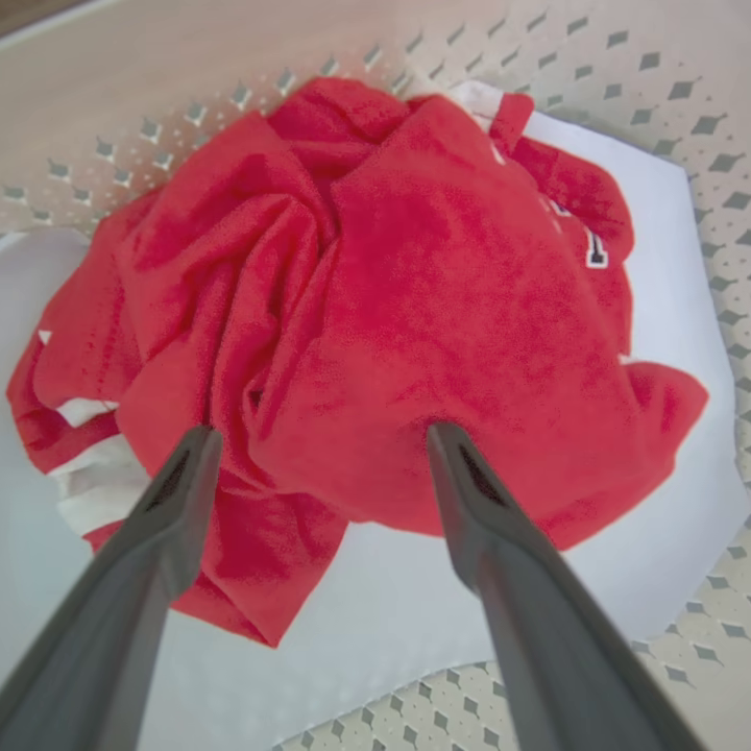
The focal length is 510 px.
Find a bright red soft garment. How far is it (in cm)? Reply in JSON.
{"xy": [357, 288], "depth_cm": 11.3}
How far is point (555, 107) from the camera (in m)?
0.167
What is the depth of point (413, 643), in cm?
19.4
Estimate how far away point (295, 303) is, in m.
0.116
